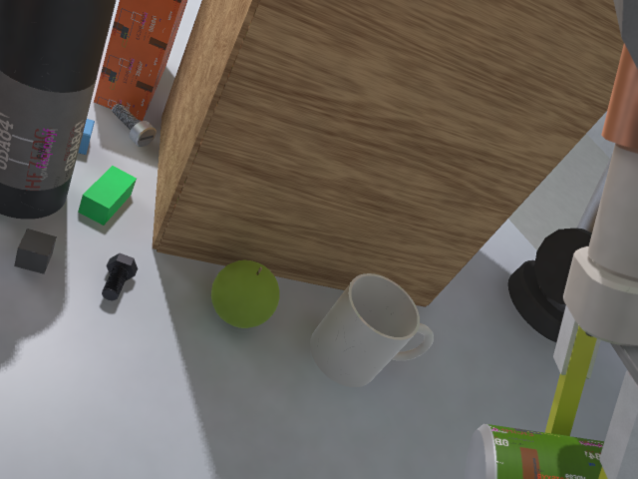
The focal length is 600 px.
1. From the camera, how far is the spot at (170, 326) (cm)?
~58.2 cm
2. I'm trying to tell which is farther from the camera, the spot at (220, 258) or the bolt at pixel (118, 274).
the spot at (220, 258)
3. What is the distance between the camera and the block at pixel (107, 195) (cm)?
~62.6 cm
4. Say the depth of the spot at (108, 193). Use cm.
~62.8 cm
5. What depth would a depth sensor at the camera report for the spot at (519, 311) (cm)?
~86.1 cm
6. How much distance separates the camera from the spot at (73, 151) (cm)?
~56.8 cm
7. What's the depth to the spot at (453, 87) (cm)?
~53.8 cm
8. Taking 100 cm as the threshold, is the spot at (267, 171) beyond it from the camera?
nope
